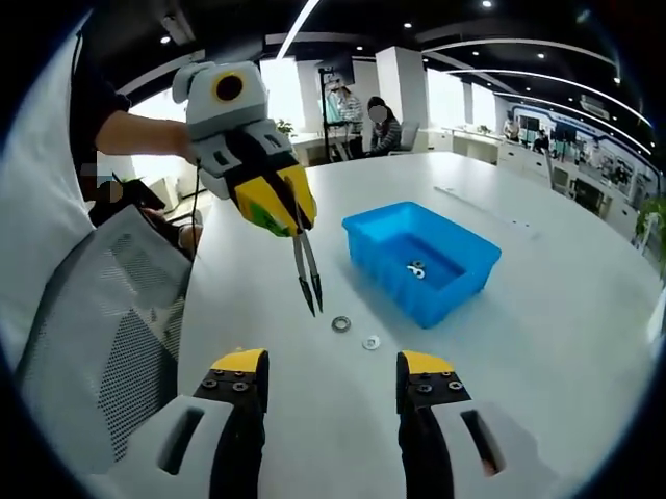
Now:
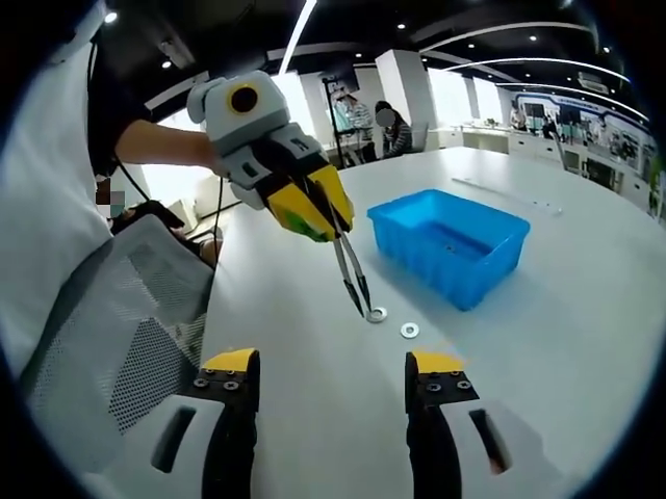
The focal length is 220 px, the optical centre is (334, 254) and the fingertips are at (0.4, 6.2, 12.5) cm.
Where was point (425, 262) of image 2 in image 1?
[392, 277]
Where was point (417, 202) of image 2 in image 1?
[394, 213]
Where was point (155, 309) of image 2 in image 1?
[136, 302]
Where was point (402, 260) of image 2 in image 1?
[372, 272]
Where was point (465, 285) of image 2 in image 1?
[428, 304]
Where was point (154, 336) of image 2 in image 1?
[135, 330]
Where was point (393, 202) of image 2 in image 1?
[369, 212]
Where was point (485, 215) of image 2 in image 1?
[459, 236]
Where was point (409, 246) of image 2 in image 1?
[380, 260]
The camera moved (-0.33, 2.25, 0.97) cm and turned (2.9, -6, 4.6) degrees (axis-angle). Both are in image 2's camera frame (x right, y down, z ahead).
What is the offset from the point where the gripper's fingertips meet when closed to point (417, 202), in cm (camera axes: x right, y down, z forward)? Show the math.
Match in image 1: (394, 213)
Lens distortion: too large to triangulate
Depth by eye ≈ 29.1 cm
Right of the camera ≈ 11.8 cm
Down from the camera ≈ -7.4 cm
Offset = (right, down, depth) − fingertips = (11.8, -7.4, 29.1) − (0.4, 6.2, 12.5) = (11.4, -13.6, 16.6) cm
If I closed now, would that point be between the fingertips? no
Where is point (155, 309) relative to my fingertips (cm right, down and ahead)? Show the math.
Match in image 1: (136, 302)
Lens distortion: too large to triangulate
Depth by eye ≈ 20.6 cm
Right of the camera ≈ -23.0 cm
Down from the camera ≈ 7.0 cm
Offset = (right, down, depth) − fingertips = (-23.0, 7.0, 20.6) − (0.4, 6.2, 12.5) = (-23.4, 0.8, 8.1) cm
If I closed now, would that point be between the fingertips? no
